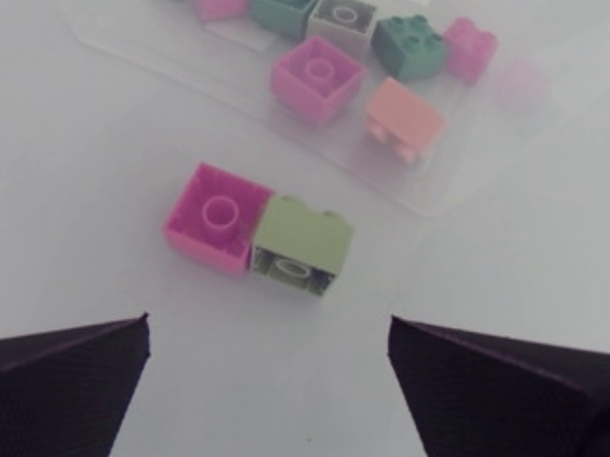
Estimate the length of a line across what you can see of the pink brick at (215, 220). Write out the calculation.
True size ≈ 3.4 cm
Endpoints: (200, 259), (233, 176)
Size in the image = sqrt((233 - 200)^2 + (259 - 176)^2) = 89 px
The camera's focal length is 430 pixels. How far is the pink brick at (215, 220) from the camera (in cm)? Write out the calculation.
Depth = focal length * true size / size in the image = 430 * 3.4 / 89 = 16.4 cm
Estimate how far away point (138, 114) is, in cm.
19.6
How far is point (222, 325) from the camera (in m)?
0.158
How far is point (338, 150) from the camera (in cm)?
19.5
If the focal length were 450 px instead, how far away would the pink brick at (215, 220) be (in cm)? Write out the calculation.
Depth = focal length * true size / size in the image = 450 * 3.4 / 89 = 17.2 cm
